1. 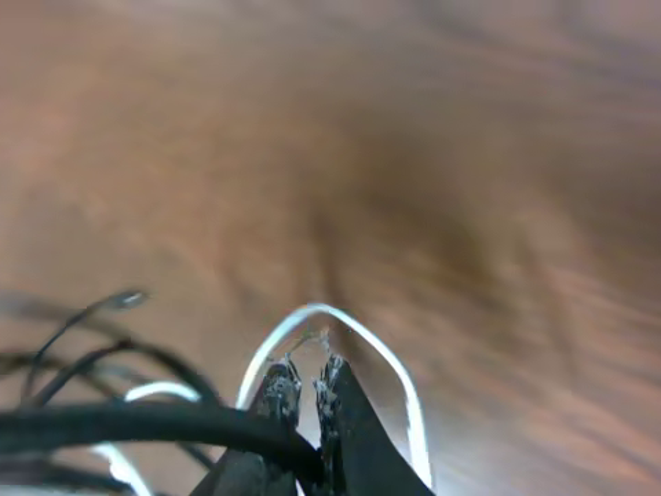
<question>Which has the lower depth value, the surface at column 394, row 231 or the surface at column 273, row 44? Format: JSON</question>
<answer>{"value": "surface at column 394, row 231"}</answer>
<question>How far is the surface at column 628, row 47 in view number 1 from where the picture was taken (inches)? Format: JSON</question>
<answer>{"value_in": 10.2}</answer>
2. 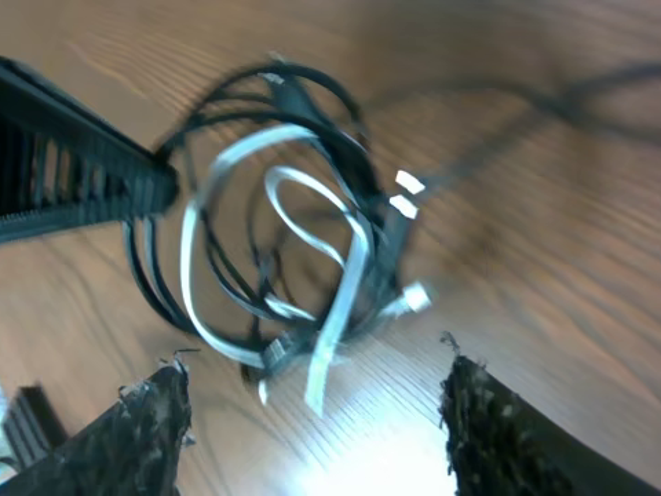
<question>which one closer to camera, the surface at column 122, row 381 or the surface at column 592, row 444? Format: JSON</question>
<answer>{"value": "surface at column 592, row 444"}</answer>
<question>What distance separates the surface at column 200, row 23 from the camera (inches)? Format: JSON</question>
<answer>{"value_in": 20.3}</answer>
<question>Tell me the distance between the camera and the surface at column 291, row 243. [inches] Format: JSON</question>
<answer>{"value_in": 15.5}</answer>
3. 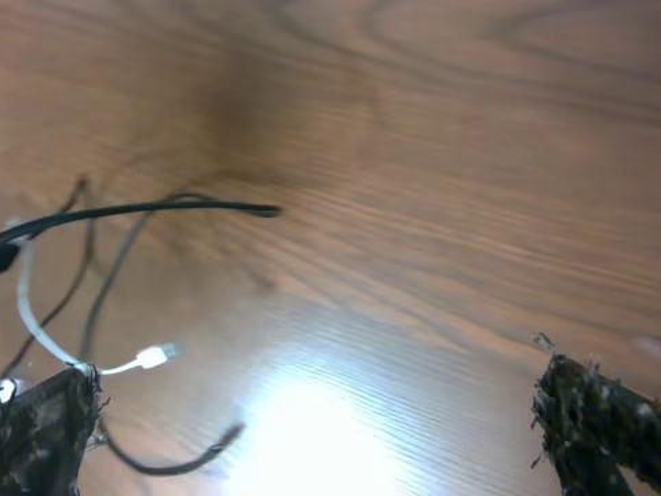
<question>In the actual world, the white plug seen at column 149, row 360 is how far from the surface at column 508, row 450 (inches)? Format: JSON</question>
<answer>{"value_in": 12.9}</answer>
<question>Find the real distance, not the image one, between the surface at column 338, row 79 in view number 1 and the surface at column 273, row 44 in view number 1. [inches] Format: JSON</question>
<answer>{"value_in": 3.0}</answer>
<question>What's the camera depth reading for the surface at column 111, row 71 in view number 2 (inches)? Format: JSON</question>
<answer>{"value_in": 23.4}</answer>
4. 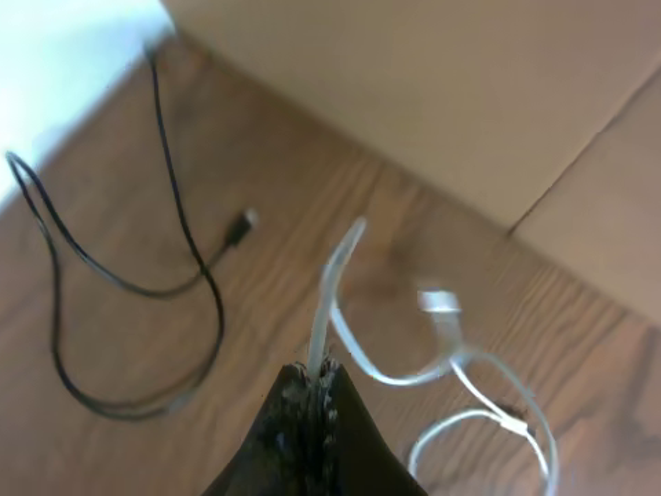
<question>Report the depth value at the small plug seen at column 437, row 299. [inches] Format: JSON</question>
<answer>{"value_in": 14.7}</answer>
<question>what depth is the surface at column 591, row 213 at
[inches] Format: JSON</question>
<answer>{"value_in": 11.7}</answer>
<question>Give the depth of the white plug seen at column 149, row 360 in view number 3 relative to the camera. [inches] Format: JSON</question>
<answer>{"value_in": 17.1}</answer>
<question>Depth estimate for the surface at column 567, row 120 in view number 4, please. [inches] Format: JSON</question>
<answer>{"value_in": 9.6}</answer>
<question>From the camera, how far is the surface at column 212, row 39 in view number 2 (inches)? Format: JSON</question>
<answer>{"value_in": 19.6}</answer>
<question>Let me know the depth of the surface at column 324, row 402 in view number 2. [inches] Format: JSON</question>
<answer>{"value_in": 13.8}</answer>
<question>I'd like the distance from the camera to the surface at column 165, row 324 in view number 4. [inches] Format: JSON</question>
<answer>{"value_in": 15.1}</answer>
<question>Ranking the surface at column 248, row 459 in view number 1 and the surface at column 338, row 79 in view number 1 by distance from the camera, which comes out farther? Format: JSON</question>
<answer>{"value": "surface at column 338, row 79 in view number 1"}</answer>
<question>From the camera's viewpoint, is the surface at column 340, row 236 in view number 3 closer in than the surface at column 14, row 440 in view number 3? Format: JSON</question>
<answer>{"value": false}</answer>
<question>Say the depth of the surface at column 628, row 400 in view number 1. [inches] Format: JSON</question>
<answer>{"value_in": 8.6}</answer>
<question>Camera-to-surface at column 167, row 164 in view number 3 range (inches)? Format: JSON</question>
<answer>{"value_in": 17.2}</answer>
